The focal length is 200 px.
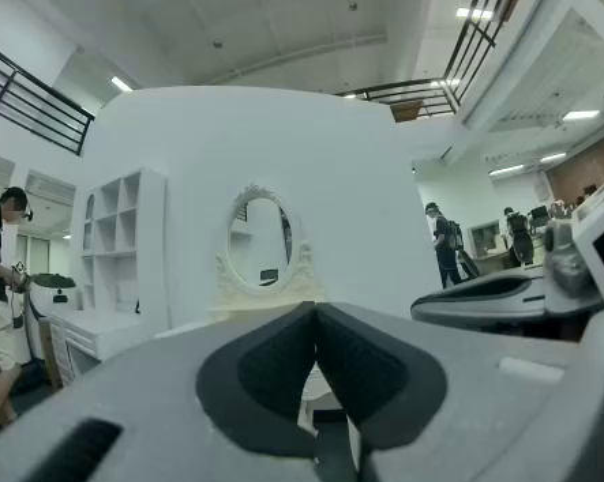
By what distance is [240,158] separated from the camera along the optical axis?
1409 millimetres

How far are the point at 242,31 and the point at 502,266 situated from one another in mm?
7722

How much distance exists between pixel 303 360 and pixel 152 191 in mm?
1800

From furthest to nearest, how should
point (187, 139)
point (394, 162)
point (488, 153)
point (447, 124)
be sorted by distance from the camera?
point (488, 153) > point (447, 124) > point (187, 139) > point (394, 162)

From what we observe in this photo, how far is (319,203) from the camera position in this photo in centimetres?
126.2

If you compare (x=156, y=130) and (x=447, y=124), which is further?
(x=447, y=124)

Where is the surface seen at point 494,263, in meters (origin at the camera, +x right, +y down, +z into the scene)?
(4.105, 0.666, 3.468)

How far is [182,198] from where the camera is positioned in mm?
1484

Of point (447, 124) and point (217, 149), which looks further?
point (447, 124)

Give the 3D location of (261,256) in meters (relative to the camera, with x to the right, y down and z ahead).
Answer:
(-0.263, 0.104, 1.328)

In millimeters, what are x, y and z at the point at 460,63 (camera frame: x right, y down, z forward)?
(2669, -2877, 2067)

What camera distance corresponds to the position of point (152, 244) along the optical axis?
1.361 m

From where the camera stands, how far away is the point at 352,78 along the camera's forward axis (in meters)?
4.396

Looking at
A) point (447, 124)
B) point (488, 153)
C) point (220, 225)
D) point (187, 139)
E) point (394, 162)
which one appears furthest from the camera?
point (488, 153)

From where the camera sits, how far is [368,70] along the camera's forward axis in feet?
13.541

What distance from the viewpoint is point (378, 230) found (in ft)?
3.880

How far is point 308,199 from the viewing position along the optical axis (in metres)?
1.277

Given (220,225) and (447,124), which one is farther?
(447,124)

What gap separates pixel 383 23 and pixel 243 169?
5.253 metres

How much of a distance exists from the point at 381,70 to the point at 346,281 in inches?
232.17

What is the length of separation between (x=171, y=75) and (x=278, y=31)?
2.750 metres

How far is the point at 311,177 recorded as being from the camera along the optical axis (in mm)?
1288

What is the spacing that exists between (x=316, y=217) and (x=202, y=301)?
0.972 m
